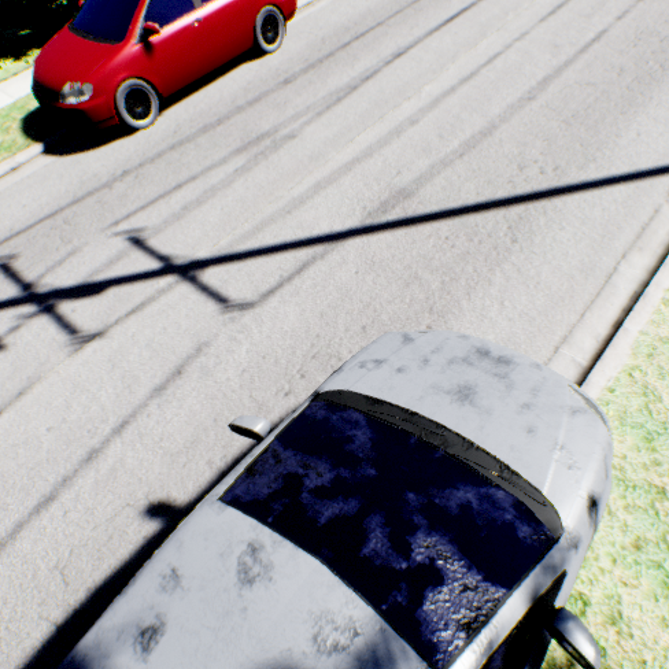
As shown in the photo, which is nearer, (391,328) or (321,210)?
(391,328)

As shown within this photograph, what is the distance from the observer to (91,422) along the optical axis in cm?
436

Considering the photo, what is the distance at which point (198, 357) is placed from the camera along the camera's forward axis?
467 cm

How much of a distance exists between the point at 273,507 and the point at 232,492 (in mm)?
242

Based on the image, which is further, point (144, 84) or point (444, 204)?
point (144, 84)

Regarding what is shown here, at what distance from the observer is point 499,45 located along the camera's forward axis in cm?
788

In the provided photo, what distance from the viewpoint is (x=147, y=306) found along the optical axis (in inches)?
206

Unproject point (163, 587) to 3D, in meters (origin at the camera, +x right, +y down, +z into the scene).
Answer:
(-0.73, 1.09, 1.84)

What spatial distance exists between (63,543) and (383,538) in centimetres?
313

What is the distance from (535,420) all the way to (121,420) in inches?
147

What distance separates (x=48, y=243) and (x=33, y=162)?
7.87 feet

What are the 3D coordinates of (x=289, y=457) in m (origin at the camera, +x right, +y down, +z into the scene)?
(-0.24, 0.68, 2.38)

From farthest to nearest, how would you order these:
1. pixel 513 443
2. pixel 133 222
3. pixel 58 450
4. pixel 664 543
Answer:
pixel 133 222 → pixel 58 450 → pixel 664 543 → pixel 513 443

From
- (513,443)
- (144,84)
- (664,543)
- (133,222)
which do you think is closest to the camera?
(513,443)

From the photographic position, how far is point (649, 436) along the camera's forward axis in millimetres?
3328

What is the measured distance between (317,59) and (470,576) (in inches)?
359

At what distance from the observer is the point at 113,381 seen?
463 centimetres

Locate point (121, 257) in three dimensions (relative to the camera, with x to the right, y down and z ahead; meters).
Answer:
(-2.71, -0.96, 5.86)

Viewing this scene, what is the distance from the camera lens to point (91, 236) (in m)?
6.23

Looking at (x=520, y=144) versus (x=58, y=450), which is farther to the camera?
(x=520, y=144)

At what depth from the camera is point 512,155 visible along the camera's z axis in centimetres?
597

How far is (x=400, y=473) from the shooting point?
2.29 meters

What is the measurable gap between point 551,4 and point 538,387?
30.0 ft
